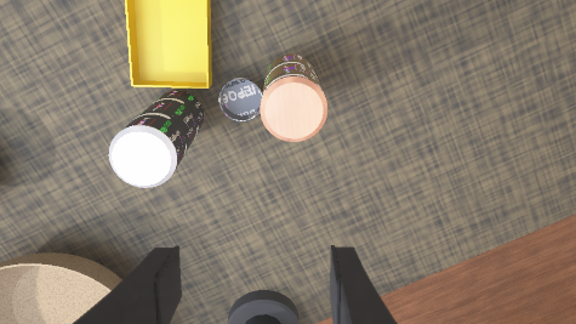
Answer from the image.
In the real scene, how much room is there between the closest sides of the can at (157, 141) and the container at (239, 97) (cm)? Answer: 2.1
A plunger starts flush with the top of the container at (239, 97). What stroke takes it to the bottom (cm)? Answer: 1.4
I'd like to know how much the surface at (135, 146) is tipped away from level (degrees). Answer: 0
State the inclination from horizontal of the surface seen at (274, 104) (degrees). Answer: 0
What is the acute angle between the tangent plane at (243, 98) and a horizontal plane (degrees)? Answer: 0
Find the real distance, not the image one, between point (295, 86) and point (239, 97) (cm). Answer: 14.7
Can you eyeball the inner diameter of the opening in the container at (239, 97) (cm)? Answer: 4.3
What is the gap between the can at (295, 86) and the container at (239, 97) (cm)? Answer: 0.6
